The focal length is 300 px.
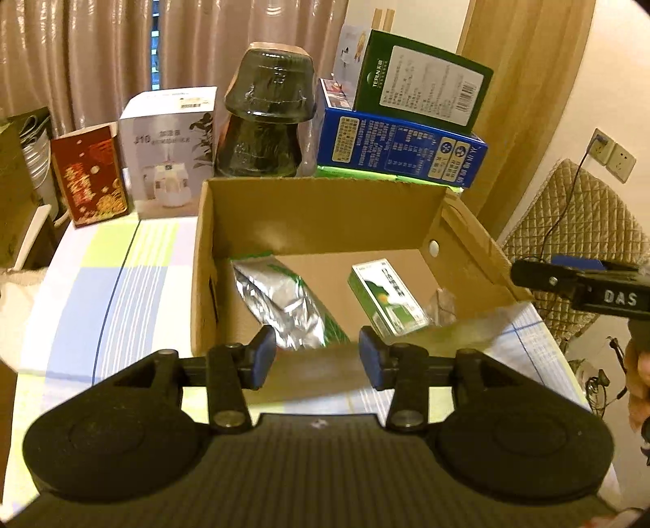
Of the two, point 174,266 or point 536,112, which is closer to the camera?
point 174,266

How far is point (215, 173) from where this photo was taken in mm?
415

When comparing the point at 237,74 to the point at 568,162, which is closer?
the point at 237,74

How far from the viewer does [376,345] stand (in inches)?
4.33

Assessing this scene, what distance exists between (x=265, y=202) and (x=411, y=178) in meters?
0.251

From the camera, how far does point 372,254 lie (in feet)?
1.501

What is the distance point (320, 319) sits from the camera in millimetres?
317

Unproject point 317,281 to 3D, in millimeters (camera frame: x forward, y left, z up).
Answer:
(403, 3, -30)

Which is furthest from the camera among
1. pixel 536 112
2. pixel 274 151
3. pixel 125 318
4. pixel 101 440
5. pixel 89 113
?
pixel 89 113

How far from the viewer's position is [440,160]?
44.0cm

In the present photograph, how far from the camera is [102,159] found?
0.332 meters

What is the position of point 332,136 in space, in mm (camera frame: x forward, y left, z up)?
(408, -18, 174)

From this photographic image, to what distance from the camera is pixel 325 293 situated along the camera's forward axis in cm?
39.0

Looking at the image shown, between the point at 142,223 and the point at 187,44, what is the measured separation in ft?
3.451

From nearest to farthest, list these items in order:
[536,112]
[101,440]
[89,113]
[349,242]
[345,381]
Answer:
[101,440] → [345,381] → [349,242] → [536,112] → [89,113]

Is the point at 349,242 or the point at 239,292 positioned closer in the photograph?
the point at 239,292

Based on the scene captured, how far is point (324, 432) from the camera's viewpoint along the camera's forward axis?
2.24 inches

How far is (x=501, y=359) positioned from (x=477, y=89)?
1.303ft

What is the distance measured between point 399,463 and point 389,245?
430mm

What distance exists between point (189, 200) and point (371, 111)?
299 mm

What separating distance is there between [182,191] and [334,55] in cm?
108.9

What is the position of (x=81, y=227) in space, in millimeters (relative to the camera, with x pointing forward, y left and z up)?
(386, 393, 51)

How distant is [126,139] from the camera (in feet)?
1.074
